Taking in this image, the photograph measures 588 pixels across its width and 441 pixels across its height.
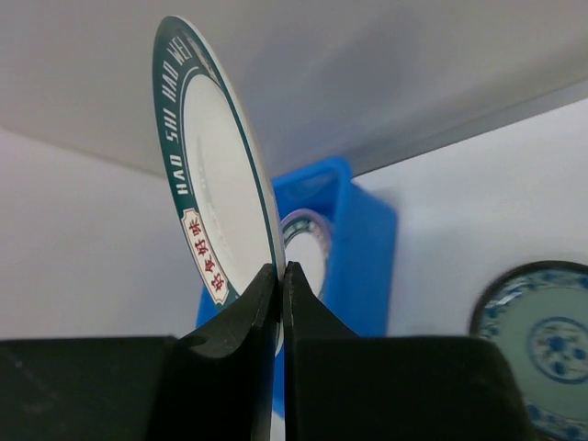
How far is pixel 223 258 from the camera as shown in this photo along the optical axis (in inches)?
9.20

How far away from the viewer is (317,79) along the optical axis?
1.319 feet

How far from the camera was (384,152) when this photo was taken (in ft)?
1.818

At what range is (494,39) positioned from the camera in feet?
1.020

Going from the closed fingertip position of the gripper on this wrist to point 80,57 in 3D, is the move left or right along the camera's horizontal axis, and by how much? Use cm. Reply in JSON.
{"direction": "left", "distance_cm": 25.4}

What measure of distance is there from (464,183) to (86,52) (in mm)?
474

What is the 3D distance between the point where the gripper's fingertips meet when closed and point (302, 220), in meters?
0.462

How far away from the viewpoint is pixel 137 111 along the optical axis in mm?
542

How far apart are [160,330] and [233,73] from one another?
628 mm

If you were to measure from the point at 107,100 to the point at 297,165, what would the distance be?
31.6cm

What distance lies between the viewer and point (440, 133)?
0.477 metres

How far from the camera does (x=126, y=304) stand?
0.784m

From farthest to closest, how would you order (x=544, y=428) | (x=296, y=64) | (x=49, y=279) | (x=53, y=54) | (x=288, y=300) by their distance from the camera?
(x=49, y=279) → (x=53, y=54) → (x=296, y=64) → (x=544, y=428) → (x=288, y=300)

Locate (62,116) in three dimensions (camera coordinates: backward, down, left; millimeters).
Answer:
(-595, -177, 387)

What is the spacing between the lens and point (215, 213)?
9.17 inches

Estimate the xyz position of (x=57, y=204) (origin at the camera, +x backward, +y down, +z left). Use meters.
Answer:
(-0.729, -0.038, 0.484)

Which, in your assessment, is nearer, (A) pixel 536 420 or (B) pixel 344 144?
(A) pixel 536 420

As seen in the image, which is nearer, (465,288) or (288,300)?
(288,300)

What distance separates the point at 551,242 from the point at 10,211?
86.0 cm

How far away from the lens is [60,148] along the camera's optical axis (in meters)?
0.744

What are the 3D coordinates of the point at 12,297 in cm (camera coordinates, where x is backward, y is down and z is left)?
(-67.5, 13.9, 53.3)

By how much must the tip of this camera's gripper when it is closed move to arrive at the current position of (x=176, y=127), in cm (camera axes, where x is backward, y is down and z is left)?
(-7.6, -7.9, 6.9)

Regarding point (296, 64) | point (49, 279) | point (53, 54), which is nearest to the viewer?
point (296, 64)

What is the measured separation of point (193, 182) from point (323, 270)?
34.4 cm

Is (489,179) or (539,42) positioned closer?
(539,42)

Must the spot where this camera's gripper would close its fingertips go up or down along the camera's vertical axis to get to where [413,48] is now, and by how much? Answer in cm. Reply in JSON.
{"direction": "up", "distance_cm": 18.1}

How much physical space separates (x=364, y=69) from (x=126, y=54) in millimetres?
275
